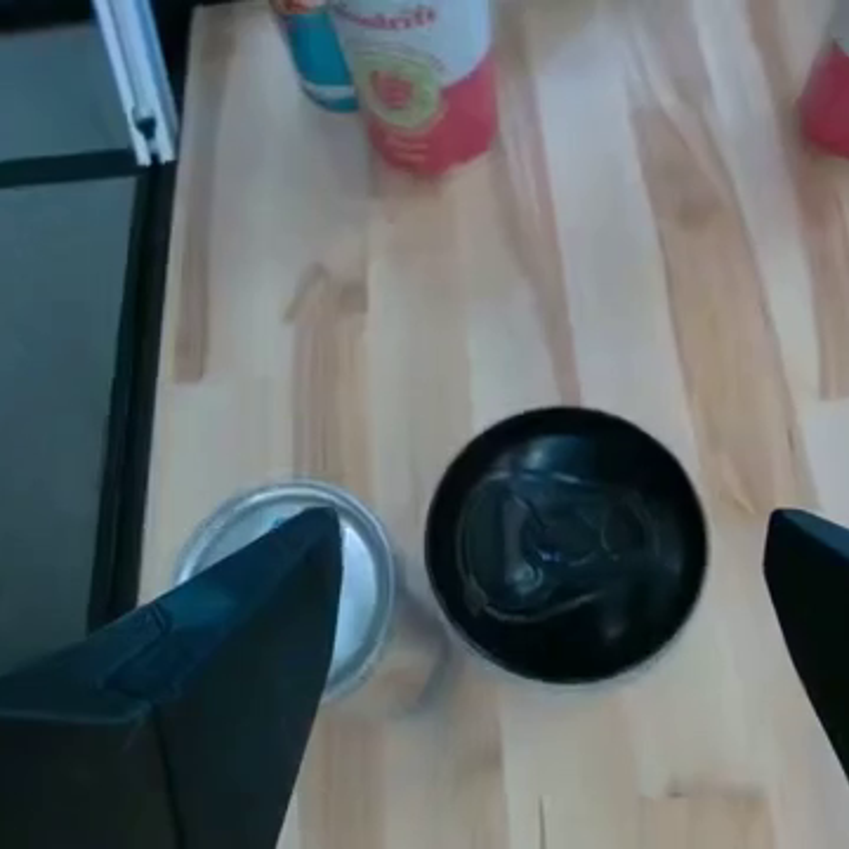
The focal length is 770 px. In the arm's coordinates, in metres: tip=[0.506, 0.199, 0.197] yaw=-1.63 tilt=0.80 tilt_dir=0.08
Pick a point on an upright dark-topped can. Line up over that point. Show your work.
Upright dark-topped can: at (564, 548)
Where the gripper would land: (586, 607)
Offset right in the picture ≈ -0.004 m
Offset up in the picture ≈ 0.011 m
Picture right, in the arm's axes = (cos(yaw), sin(yaw)) = (cos(-1.63), sin(-1.63)) = (-0.059, -0.998)
Picture up, in the arm's axes = (-sin(yaw), cos(yaw)) = (0.998, -0.059)
Move = offset right × picture right + offset up × picture up = -0.004 × (-0.059, -0.998) + 0.011 × (0.998, -0.059) = (0.011, 0.003) m
Target = tip + move = (0.506, 0.199) + (0.011, 0.003) = (0.517, 0.202) m
Length of the move = √(0.011² + 0.003²) = 0.011 m
Lined up before the move (within 0.02 m)? 0.011 < 0.02, so yes
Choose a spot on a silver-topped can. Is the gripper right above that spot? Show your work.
Silver-topped can: at (366, 590)
Where the gripper would land: (586, 607)
Offset right in the picture ≈ -0.050 m
Offset up in the picture ≈ 0.008 m
Picture right, in the arm's axes = (cos(yaw), sin(yaw)) = (cos(-1.63), sin(-1.63)) = (-0.059, -0.998)
Picture up, in the arm's axes = (-sin(yaw), cos(yaw)) = (0.998, -0.059)
Move = offset right × picture right + offset up × picture up = -0.050 × (-0.059, -0.998) + 0.008 × (0.998, -0.059) = (0.011, 0.049) m
Target = tip + move = (0.506, 0.199) + (0.011, 0.049) = (0.517, 0.248) m
Length of the move = √(0.011² + 0.049²) = 0.050 m
Lined up (within 0.02 m)? 0.050 ≥ 0.02, so no
